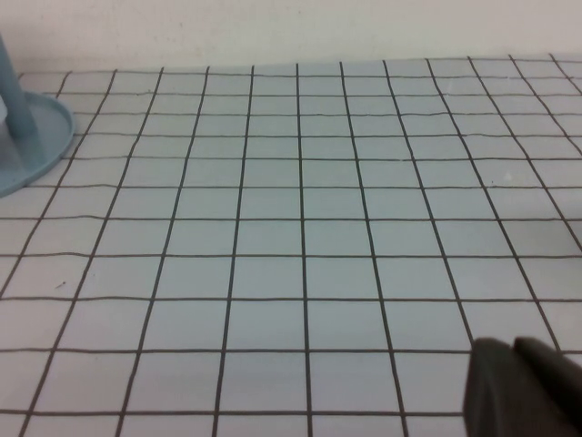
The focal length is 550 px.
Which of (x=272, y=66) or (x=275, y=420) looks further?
(x=272, y=66)

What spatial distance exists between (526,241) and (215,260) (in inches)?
8.28

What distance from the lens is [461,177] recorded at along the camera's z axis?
429 millimetres

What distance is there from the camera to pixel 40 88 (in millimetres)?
514

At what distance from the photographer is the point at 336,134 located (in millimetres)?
472

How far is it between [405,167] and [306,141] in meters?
0.085

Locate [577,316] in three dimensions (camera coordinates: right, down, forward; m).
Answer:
(0.175, 0.054, 0.330)

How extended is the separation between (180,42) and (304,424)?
39.8cm

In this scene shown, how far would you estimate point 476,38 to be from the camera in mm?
568

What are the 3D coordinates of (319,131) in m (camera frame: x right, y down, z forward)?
(0.031, -0.081, 0.474)

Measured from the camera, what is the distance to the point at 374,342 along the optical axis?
312 mm

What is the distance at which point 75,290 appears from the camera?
335 millimetres

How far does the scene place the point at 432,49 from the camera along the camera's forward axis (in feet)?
1.876

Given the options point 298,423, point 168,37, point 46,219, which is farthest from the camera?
point 168,37

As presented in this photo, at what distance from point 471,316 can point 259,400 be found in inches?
5.36

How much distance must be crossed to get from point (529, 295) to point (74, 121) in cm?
37.2

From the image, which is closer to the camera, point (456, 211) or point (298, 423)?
point (298, 423)

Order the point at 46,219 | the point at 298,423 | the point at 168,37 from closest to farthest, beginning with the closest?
1. the point at 298,423
2. the point at 46,219
3. the point at 168,37

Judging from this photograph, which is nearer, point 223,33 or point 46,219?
point 46,219

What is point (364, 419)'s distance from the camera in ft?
0.911

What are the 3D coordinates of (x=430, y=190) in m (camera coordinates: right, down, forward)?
(0.111, -0.026, 0.416)

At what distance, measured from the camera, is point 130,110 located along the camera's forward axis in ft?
1.612

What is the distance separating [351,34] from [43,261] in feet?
1.198
